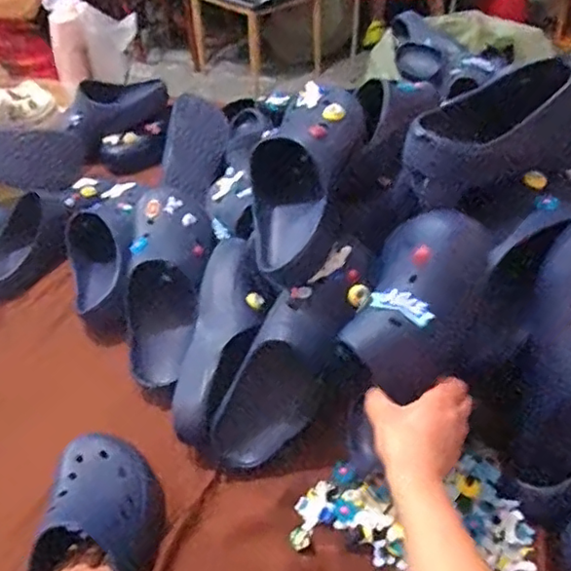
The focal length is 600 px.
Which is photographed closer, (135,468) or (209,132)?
(135,468)

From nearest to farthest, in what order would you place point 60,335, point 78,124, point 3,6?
point 60,335 < point 78,124 < point 3,6

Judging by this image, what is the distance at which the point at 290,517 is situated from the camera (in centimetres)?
66.4

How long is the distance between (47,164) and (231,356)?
73.0 cm

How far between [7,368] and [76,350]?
100 millimetres

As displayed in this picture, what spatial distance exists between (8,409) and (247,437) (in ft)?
1.382

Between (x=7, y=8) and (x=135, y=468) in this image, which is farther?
(x=7, y=8)

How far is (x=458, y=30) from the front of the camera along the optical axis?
5.645ft

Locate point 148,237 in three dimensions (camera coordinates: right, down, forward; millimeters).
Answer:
(-188, -66, 826)

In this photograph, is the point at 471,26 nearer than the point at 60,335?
No

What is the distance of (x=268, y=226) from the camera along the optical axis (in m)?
0.721

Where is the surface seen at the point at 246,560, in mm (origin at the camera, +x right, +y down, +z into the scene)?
(-42, 290, 633)

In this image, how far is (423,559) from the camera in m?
0.437

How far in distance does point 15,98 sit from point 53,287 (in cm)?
38.4

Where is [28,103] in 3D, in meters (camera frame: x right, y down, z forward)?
(-0.480, -0.340, 1.122)

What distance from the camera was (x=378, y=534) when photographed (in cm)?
63.9

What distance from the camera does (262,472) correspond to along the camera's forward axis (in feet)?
2.285

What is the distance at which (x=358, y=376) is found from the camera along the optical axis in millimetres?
702

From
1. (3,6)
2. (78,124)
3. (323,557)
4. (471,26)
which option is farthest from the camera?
(471,26)

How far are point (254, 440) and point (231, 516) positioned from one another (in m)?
0.085

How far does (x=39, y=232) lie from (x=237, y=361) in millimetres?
480

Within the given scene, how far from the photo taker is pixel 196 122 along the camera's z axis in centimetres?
113.8

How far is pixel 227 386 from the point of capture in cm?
69.1
